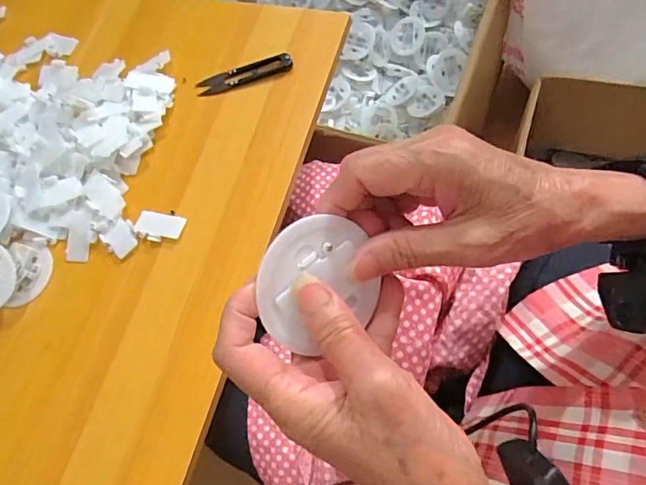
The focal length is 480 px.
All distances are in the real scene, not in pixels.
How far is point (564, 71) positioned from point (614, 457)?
736mm

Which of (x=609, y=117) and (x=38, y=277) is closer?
(x=38, y=277)

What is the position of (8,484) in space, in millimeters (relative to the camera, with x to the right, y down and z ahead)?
(-257, 198, 389)

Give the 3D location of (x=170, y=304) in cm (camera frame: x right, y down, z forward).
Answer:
(-13.7, 5.6, 43.2)

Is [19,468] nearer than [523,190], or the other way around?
[523,190]

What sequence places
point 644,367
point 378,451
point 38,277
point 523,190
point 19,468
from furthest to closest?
point 38,277 → point 19,468 → point 644,367 → point 523,190 → point 378,451

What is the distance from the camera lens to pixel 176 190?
46.6cm

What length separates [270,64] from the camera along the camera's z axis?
0.495 m

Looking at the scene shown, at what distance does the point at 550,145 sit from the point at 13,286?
0.758 meters

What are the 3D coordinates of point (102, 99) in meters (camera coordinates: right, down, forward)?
(-0.232, -0.151, 0.510)

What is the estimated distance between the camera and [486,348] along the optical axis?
1.298 ft

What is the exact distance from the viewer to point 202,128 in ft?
1.607

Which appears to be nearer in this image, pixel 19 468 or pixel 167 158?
pixel 19 468

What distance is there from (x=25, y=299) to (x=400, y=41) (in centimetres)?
76.3

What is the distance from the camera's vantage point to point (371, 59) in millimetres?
910

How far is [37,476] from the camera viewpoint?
38.8 centimetres

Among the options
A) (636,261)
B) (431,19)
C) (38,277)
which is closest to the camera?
(636,261)

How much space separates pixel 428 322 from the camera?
361 mm

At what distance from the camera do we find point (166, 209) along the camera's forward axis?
0.462 meters

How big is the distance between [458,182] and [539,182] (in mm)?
40

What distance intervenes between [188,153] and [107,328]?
18.2 centimetres

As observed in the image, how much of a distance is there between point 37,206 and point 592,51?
82.4cm

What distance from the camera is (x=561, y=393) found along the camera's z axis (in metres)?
0.307
